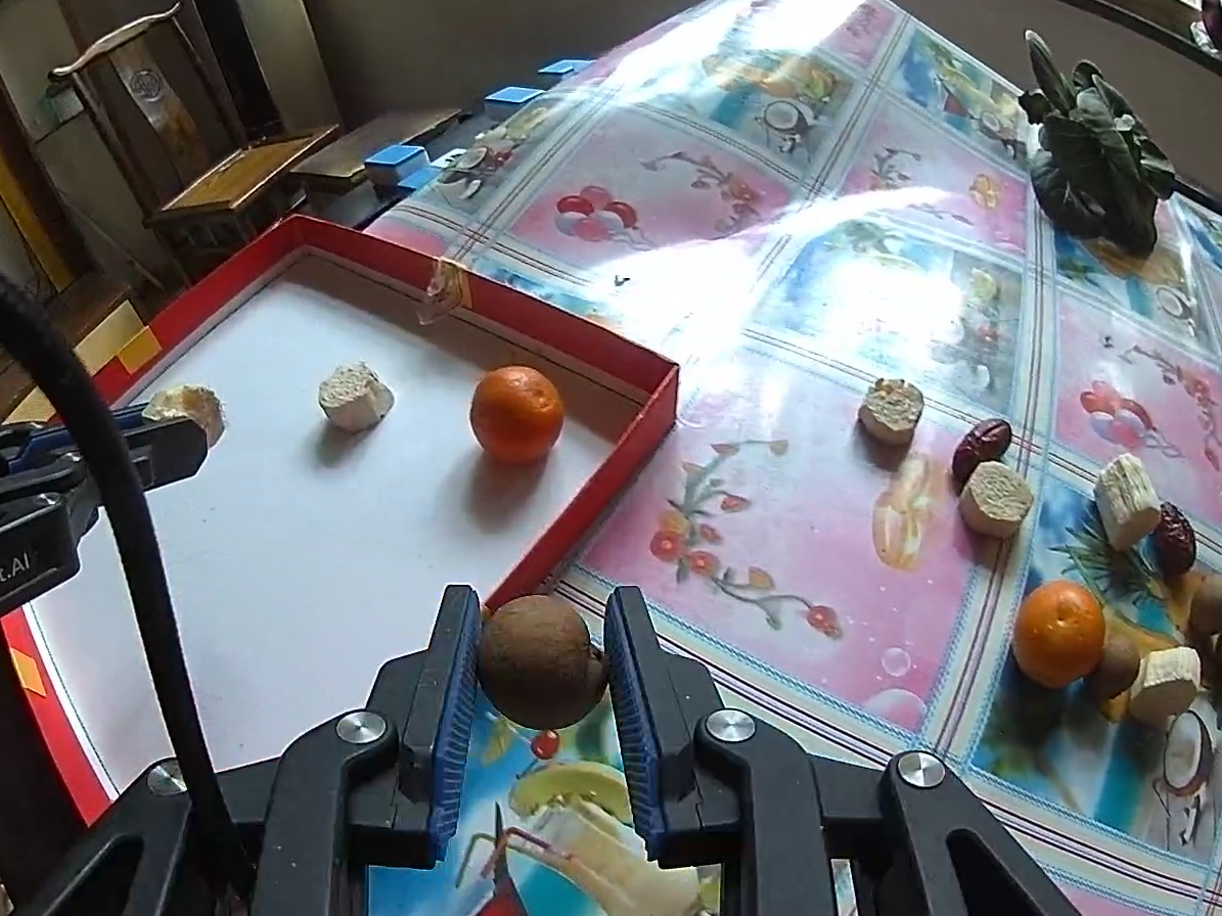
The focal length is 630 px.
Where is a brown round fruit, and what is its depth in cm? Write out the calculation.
Position in the image: (544, 673)
Edge pixels: (485, 692), (589, 637)
Span in pixels = √((589 − 485)² + (692 − 637)²) = 118 px
Actual span ≈ 2.1 cm
Distance from the camera = focal length × actual span / span in pixels = 630 × 2.1 / 118 = 11.2 cm
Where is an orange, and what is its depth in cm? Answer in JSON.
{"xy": [1059, 631], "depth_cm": 13.3}
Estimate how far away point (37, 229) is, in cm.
136.9
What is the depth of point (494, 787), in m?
0.168
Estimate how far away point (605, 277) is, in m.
0.318
